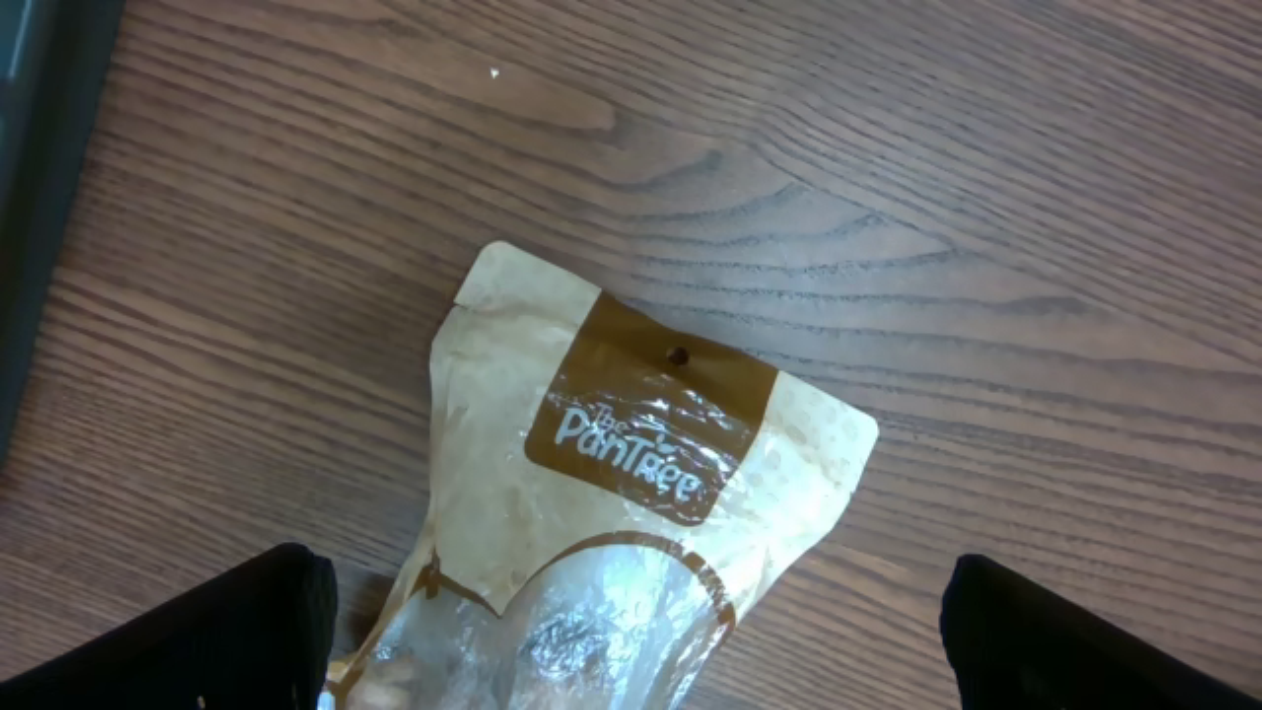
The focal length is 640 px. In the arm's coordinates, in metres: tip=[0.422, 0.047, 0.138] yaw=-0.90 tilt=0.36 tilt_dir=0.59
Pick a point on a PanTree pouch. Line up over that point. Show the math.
PanTree pouch: at (631, 454)
Spot straight below the gripper: (621, 422)
Gap right in the picture: about 0.003 m
Gap up in the picture: about -0.012 m
Picture right, in the arm's axes = (cos(yaw), sin(yaw)) = (cos(-0.90), sin(-0.90)) = (0.622, -0.783)
Picture up, in the arm's axes = (-sin(yaw), cos(yaw)) = (0.783, 0.622)
Move = gap right * picture right + gap up * picture up = 0.003 * (0.622, -0.783) + (-0.012) * (0.783, 0.622) = (-0.008, -0.010) m
Target = tip + move = (0.422, 0.047) + (-0.008, -0.010) = (0.414, 0.037) m
Length of the move = sqrt((-0.008)^2 + (-0.010)^2) = 0.013 m
Lined up to begin with (within 0.02 m)? 0.013 < 0.02, so yes
